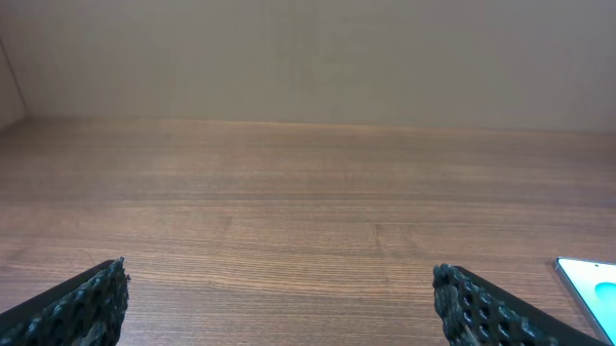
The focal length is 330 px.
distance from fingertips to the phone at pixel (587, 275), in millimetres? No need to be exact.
around 360 millimetres
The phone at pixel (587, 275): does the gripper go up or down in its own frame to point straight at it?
down
